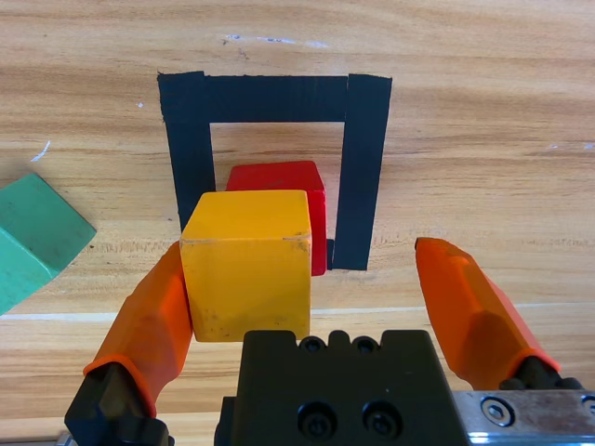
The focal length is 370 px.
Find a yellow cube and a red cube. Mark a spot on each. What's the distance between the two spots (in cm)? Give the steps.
Yellow cube: pixel (246, 239), depth ~ 10.5 cm
Red cube: pixel (300, 176), depth ~ 16.0 cm
Offset across the image ~ 3.1 cm
Depth offset = 16.0 - 10.5 = 5.5 cm
Distance = sqrt(offset across the image**2 + depth offset**2) = sqrt(3.1**2 + 5.5**2) = 6.3 cm
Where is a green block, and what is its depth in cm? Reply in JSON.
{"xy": [44, 232], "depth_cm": 15.7}
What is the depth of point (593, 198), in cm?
19.5
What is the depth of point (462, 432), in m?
0.062
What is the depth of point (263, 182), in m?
0.157
